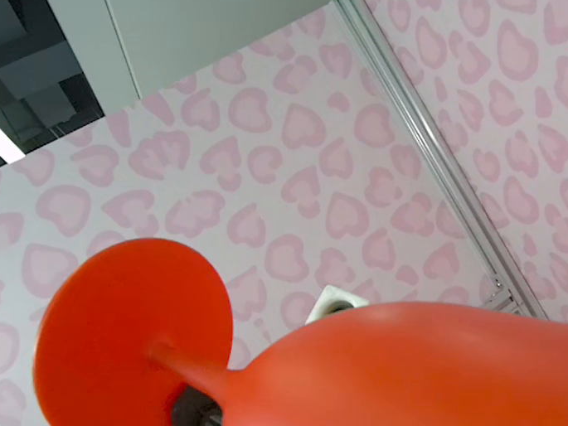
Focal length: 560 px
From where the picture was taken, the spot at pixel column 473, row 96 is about 79.9 centimetres away.
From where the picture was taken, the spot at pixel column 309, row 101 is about 94.2 centimetres away.
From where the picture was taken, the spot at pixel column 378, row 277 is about 87.5 centimetres away.
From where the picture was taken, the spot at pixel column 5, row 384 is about 80.3 centimetres away.
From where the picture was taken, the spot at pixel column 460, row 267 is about 88.6 centimetres away.
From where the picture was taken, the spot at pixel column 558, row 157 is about 68.9 centimetres away.
